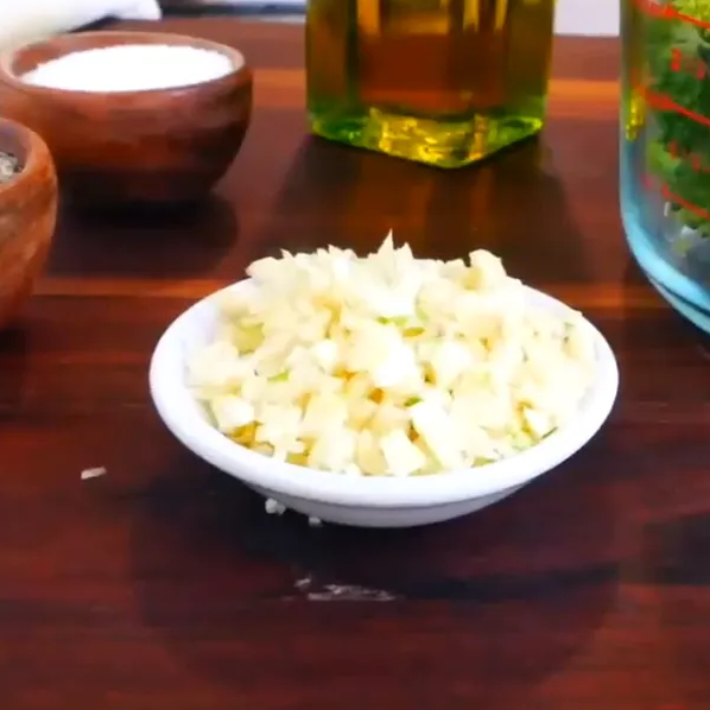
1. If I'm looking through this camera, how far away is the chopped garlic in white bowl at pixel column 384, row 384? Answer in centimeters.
approximately 33.6 centimeters
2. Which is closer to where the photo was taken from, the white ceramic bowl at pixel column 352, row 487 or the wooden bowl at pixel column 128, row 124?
the white ceramic bowl
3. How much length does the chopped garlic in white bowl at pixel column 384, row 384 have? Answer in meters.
approximately 0.090 meters
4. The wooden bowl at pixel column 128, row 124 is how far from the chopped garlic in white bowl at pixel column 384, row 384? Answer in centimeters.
approximately 14.5 centimeters
